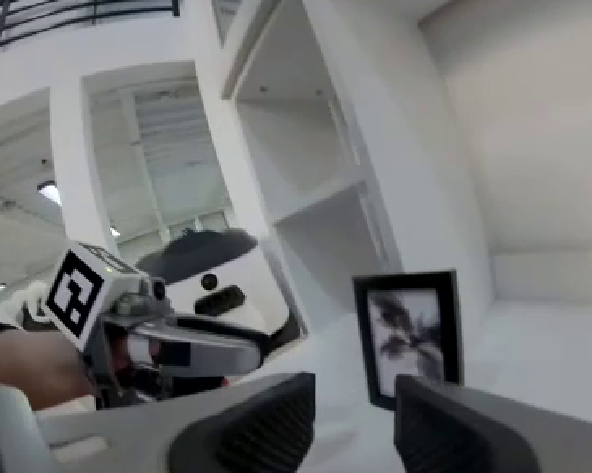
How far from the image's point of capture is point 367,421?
223 millimetres

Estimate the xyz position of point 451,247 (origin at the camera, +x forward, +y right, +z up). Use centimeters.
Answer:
(26.6, 19.5, -1.1)

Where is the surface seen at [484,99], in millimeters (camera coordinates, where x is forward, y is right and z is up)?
(288, 283, 228)

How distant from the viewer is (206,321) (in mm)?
240

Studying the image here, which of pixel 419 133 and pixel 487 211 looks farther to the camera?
pixel 487 211

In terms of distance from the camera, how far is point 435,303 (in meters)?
0.18

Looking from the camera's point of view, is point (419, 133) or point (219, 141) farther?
point (219, 141)

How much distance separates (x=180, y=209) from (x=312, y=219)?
4.43 metres

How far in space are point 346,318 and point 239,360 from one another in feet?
1.19

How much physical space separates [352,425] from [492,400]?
0.772 ft

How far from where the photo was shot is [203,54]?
1391 millimetres

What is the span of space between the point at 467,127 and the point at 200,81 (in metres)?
1.80

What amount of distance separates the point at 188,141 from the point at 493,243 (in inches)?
146.54

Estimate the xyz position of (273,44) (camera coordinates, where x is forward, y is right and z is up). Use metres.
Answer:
(0.330, -0.047, 0.290)

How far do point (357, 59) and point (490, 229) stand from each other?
333 millimetres

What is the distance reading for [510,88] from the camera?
0.25m

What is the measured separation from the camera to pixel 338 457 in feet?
0.63

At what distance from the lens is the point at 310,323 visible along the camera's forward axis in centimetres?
48.0

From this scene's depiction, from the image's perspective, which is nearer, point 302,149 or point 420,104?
point 420,104

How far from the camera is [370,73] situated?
23.4cm

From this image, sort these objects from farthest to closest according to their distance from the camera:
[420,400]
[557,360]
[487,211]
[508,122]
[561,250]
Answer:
1. [487,211]
2. [508,122]
3. [561,250]
4. [557,360]
5. [420,400]

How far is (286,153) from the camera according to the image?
49.6 cm

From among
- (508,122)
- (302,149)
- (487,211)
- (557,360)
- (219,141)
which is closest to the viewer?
(557,360)
